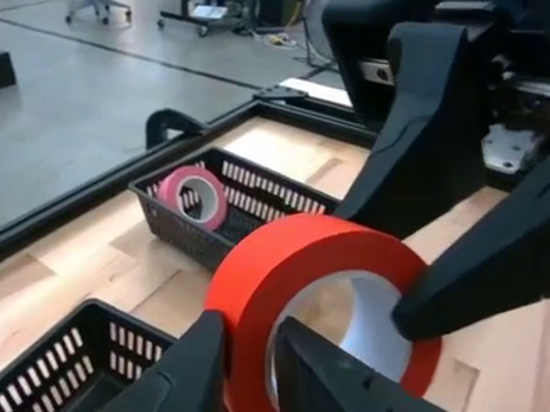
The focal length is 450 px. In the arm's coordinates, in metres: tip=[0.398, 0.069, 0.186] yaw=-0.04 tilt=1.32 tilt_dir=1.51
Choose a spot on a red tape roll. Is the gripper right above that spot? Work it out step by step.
Red tape roll: at (305, 249)
Spot straight below the gripper: (250, 332)
Offset right in the image ≈ 0.009 m
Offset up in the image ≈ 0.004 m
Image right, in the arm's axes = (cos(yaw), sin(yaw)) = (cos(-0.04), sin(-0.04)) = (0.999, -0.040)
Image up, in the arm's axes = (-sin(yaw), cos(yaw)) = (0.040, 0.999)
Move = offset right × image right + offset up × image up = 0.009 × (0.999, -0.040) + 0.004 × (0.040, 0.999) = (0.009, 0.004) m
New position = tip + move = (0.398, 0.069) + (0.009, 0.004) = (0.407, 0.073) m
Distance to move = √(0.009² + 0.004²) = 0.010 m
Lined up (within 0.02 m)? 0.010 < 0.02, so yes
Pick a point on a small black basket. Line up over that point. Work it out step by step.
Small black basket: at (268, 196)
Spot straight below the gripper: (250, 332)
Offset right in the image ≈ 0.054 m
Offset up in the image ≈ 0.300 m
Image right, in the arm's axes = (cos(yaw), sin(yaw)) = (cos(-0.04), sin(-0.04)) = (0.999, -0.040)
Image up, in the arm's axes = (-sin(yaw), cos(yaw)) = (0.040, 0.999)
Move = offset right × image right + offset up × image up = 0.054 × (0.999, -0.040) + 0.300 × (0.040, 0.999) = (0.066, 0.298) m
New position = tip + move = (0.398, 0.069) + (0.066, 0.298) = (0.464, 0.367) m
Distance to move = √(0.066² + 0.298²) = 0.305 m
Lined up before moving (within 0.02 m)? 0.305 ≥ 0.02, so no
